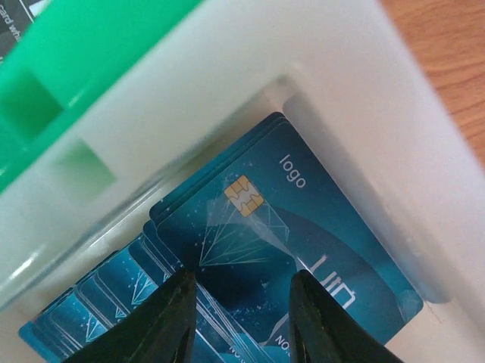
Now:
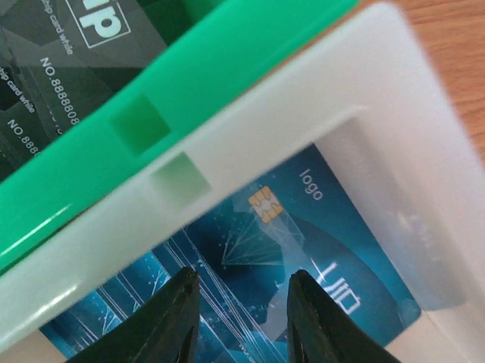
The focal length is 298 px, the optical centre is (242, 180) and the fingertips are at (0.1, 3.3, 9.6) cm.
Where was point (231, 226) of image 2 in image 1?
[207, 223]
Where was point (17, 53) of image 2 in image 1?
out of view
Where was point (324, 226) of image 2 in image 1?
[311, 216]
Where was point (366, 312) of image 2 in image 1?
[363, 307]
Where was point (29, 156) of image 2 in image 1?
out of view
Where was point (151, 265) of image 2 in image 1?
[129, 268]
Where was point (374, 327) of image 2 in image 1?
[373, 322]
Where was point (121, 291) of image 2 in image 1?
[101, 296]
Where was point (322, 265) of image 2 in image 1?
[310, 259]
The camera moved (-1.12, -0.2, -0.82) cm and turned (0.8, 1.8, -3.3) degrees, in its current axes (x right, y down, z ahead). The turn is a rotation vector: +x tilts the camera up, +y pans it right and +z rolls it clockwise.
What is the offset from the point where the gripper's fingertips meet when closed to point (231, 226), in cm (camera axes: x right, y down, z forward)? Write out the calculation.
Same point in image 1: (207, 223)
Lens distortion: small
Without the rotation = (207, 223) rotated by (-0.8, -1.8, 3.3) degrees = (195, 225)
Shift in x = 195 − 231 = -36 px
Pixels from centre = 195 − 242 = -47 px
Depth = (focal length × move right − pixels from centre × move ahead) ÷ shift = (298 × (-1.12) − (-47) × (-0.82)) ÷ (-36) = (-333.76 − 38.54) ÷ (-36) = -372.3 ÷ (-36) = 10.3 cm
Right of the camera = (x − centre x) × depth ÷ focal length = (231 − 242) × 10.3 ÷ 298 = -0.4 cm
Down from the camera = (y − centre y) × depth ÷ focal length = (226 − 180) × 10.3 ÷ 298 = 1.6 cm
From the fingertips = (right, down, depth) − fingertips = (-0.4, 1.6, 10.3) − (0.1, 3.3, 9.6) = (-0.5, -1.7, 0.7) cm
Would the fingertips close on that exact spot? maybe
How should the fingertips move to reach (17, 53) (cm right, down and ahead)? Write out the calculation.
Same point in image 1: out of view, so can't triangulate
Estimated depth ≈ 10.0 cm
Right of the camera = (x − centre x) × depth ÷ focal length = (17 − 242) × 10.0 ÷ 298 = -7.6 cm
Down from the camera = (y − centre y) × depth ÷ focal length = (53 − 180) × 10.0 ÷ 298 = -4.3 cm
From the fingertips = (right, down, depth) − fingertips = (-7.6, -4.3, 10.0) − (0.1, 3.3, 9.6) = (-7.7, -7.6, 0.4) cm
Would the fingertips close on that exact spot? no
